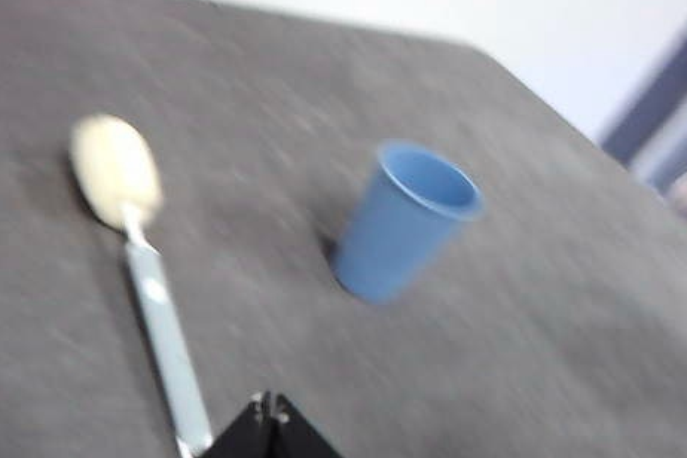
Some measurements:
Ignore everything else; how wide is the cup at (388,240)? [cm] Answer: That'd be about 7.1 cm.
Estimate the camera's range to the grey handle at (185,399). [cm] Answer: It's roughly 38.6 cm from the lens.
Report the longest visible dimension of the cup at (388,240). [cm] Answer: My estimate is 12.4 cm.
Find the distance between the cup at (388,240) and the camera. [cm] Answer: Roughly 49.7 cm.
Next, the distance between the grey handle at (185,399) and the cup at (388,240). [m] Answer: The distance is about 0.201 m.
